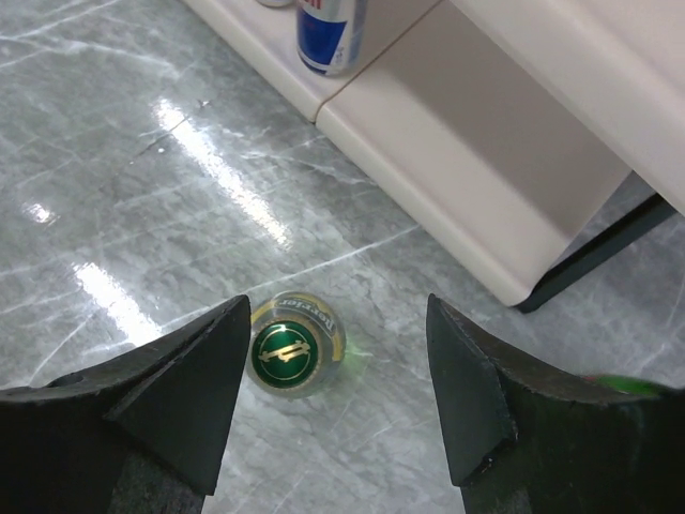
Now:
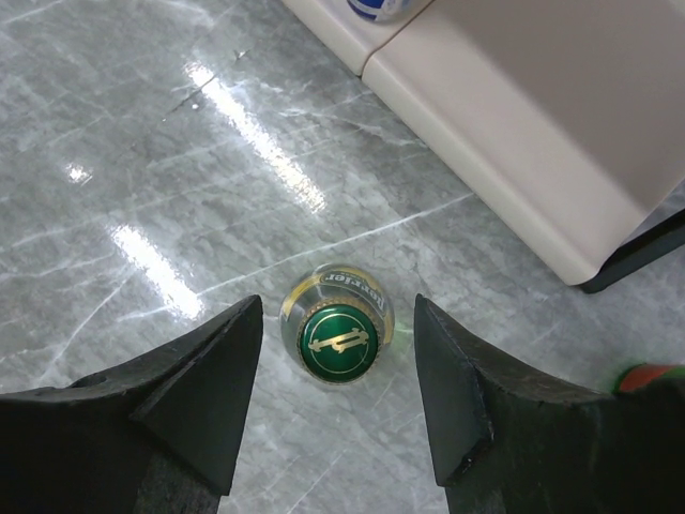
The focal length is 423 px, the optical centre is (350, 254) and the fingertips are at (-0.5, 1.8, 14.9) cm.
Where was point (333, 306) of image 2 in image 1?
[280, 323]
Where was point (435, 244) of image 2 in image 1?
[386, 273]
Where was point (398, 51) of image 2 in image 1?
[347, 101]
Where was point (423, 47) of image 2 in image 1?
[369, 98]
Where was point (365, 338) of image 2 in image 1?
[307, 349]
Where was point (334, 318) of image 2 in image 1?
[280, 332]
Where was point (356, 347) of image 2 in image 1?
[300, 356]
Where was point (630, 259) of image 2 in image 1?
[557, 280]
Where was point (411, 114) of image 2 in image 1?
[360, 156]
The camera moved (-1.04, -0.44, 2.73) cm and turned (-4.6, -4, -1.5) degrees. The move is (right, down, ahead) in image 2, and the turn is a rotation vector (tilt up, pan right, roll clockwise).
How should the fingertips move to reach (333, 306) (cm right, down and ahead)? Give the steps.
Same point in image 1: (280, 323)
Lens distortion: small
Without the rotation = (280, 323) rotated by (4.6, 4, 1.5) degrees = (309, 287)
Shift in x = 309 - 333 = -24 px
Pixels from centre = 309 - 350 = -41 px
Depth = (focal length * move right - pixels from centre * move ahead) / shift = (423 * (-1.04) - (-41) * 2.73) / (-24) = (-439.92 - (-111.93)) / (-24) = -327.99 / (-24) = 13.7 cm
Right of the camera = (x - centre x) * depth / focal length = (333 - 350) * 13.7 / 423 = -0.6 cm
Down from the camera = (y - centre y) * depth / focal length = (306 - 254) * 13.7 / 423 = 1.7 cm
Offset = (right, down, depth) - fingertips = (-0.6, 1.7, 13.7) - (-0.5, 1.8, 14.9) = (-0.1, -0.1, -1.2) cm
Between the fingers? maybe
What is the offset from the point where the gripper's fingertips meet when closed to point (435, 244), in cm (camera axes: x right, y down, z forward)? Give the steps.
Same point in image 1: (386, 273)
Lens distortion: small
Without the rotation = (386, 273) rotated by (4.6, 4, 1.5) degrees = (416, 240)
Shift in x = 416 - 435 = -19 px
Pixels from centre = 416 - 350 = 66 px
Depth = (focal length * move right - pixels from centre * move ahead) / shift = (423 * (-1.04) - 66 * 2.73) / (-19) = (-439.92 - 180.18) / (-19) = -620.1 / (-19) = 32.6 cm
Right of the camera = (x - centre x) * depth / focal length = (435 - 350) * 32.6 / 423 = 6.6 cm
Down from the camera = (y - centre y) * depth / focal length = (244 - 254) * 32.6 / 423 = -0.8 cm
Offset = (right, down, depth) - fingertips = (6.6, -0.8, 32.6) - (-0.5, 1.8, 14.9) = (7.1, -2.6, 17.7) cm
Between the fingers? no
